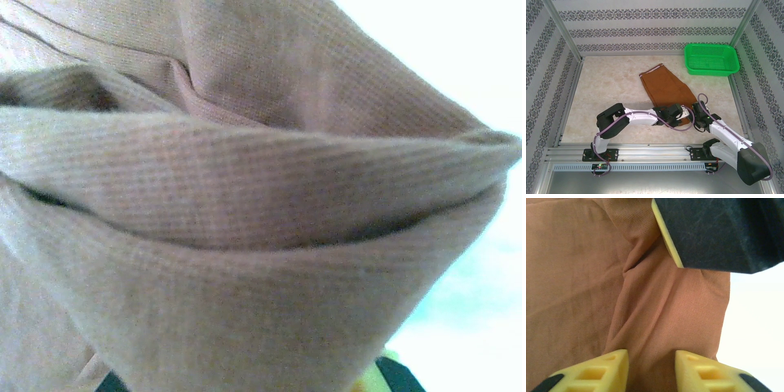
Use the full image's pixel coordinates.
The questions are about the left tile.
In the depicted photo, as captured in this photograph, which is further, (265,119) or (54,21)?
(54,21)

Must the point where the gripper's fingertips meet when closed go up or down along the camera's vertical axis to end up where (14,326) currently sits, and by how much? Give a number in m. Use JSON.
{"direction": "down", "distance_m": 0.034}

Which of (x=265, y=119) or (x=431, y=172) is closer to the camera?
(x=431, y=172)

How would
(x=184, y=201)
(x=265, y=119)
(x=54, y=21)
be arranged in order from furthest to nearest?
(x=54, y=21)
(x=265, y=119)
(x=184, y=201)

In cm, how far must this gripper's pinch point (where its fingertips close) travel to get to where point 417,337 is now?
4.8

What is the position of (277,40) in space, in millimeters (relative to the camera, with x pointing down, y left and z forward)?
(-49, -5, 99)

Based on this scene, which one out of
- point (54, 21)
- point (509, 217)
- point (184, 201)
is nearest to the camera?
point (184, 201)

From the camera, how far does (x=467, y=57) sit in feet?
0.27

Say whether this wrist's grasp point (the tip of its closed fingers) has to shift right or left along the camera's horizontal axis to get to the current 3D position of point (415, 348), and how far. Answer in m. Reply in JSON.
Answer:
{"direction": "right", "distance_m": 0.047}

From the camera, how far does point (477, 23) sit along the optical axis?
0.08 m

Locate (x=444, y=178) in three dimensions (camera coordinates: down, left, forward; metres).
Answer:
(-0.004, -0.036, 0.063)

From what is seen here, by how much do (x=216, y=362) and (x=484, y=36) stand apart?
9.9 centimetres

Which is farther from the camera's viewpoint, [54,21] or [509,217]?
[54,21]

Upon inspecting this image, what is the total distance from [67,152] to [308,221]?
1.84 inches

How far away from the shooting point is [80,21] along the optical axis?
134 millimetres

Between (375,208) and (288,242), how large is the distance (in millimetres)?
18

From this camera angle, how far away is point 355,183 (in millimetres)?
60

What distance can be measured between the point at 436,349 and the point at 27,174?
4.55 inches

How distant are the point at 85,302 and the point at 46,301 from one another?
0.14m

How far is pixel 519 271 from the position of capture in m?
0.09

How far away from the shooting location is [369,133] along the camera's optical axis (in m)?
0.09

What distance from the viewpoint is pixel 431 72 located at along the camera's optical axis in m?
0.09

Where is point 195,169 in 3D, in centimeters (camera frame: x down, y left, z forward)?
(-0.5, 1.2, 5.7)

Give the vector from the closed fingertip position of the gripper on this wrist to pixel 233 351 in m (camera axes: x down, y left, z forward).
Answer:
(-0.009, 0.005, -0.038)

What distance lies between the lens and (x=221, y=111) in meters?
0.11

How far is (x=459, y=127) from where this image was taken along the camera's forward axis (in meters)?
0.08
